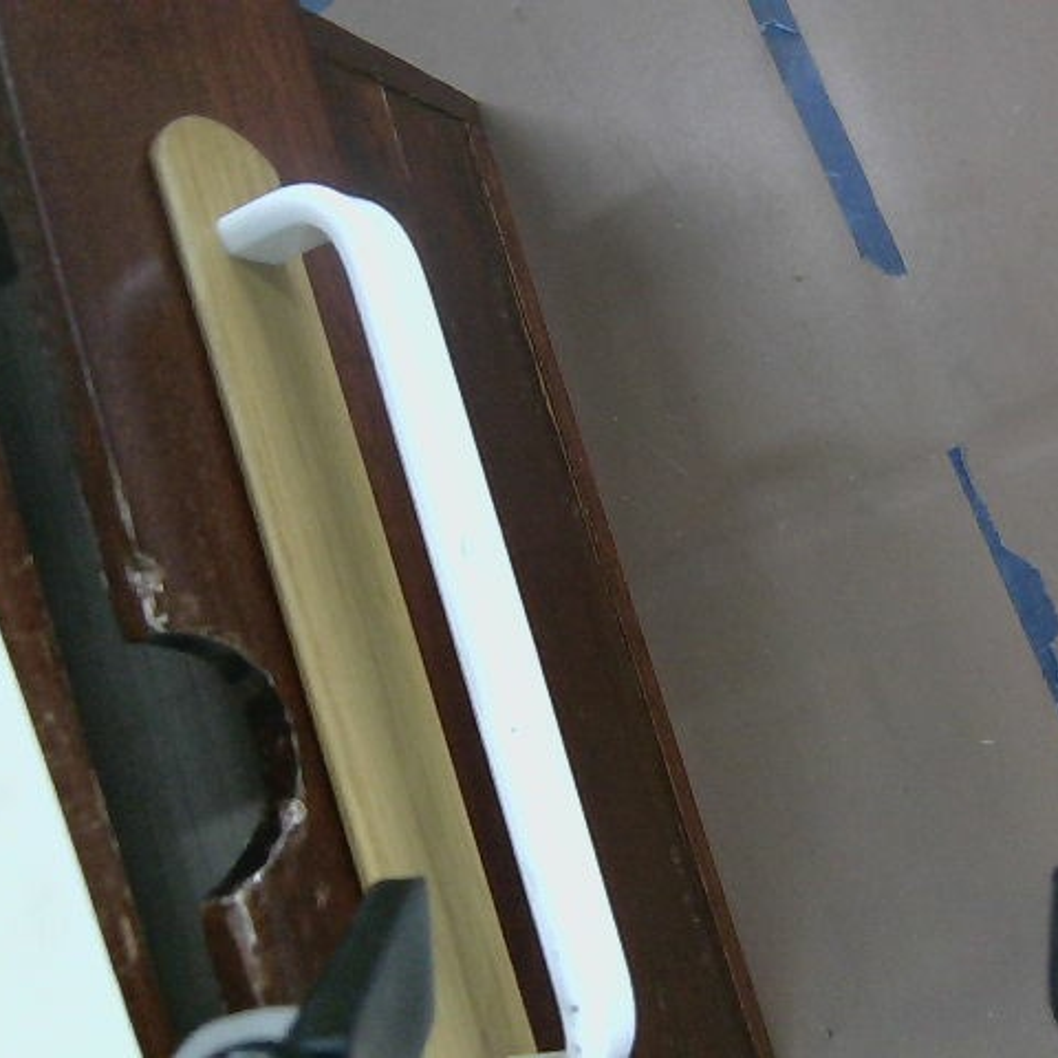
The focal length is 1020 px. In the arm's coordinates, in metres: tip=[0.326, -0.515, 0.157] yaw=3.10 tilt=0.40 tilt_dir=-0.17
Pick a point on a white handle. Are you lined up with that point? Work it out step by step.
White handle: pixel (296, 219)
Where the gripper would land: (903, 700)
Gap right in the image: about -0.073 m
Gap up in the image: about 0.112 m
Image right, in the arm's axes = (cos(yaw), sin(yaw)) = (cos(3.10), sin(3.10)) = (-0.999, 0.042)
Image up, in the arm's axes = (-sin(yaw), cos(yaw)) = (-0.042, -0.999)
Move = gap right * image right + gap up * image up = -0.073 * (-0.999, 0.042) + 0.112 * (-0.042, -0.999) = (0.068, -0.115) m
New position = tip + move = (0.326, -0.515) + (0.068, -0.115) = (0.394, -0.630) m
Distance to move = sqrt(0.068^2 + (-0.115)^2) = 0.134 m
Lined up (within 0.02 m)? 0.134 >= 0.02, so no
